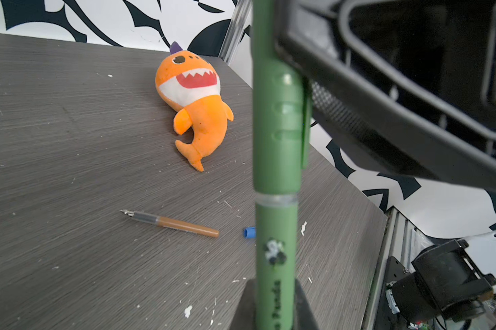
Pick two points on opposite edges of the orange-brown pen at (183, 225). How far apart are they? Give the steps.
Actual size: about 12.3 cm
Endpoints: (122, 212), (218, 234)
Apparent size = sqrt((218 - 122)^2 + (234 - 212)^2) = 98 px
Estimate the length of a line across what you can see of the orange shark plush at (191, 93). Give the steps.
Actual size: about 23.0 cm
Endpoints: (174, 42), (212, 152)
Apparent size = sqrt((212 - 174)^2 + (152 - 42)^2) = 116 px
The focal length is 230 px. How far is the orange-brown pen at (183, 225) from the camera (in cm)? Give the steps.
Depth = focal length * actual size / apparent size = 230 * 12.3 / 98 = 28.9 cm
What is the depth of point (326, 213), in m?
0.488
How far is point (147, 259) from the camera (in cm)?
26.0
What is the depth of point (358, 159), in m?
0.099
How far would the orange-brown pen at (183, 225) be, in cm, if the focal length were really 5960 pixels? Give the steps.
Depth = focal length * actual size / apparent size = 5960 * 12.3 / 98 = 748.0 cm
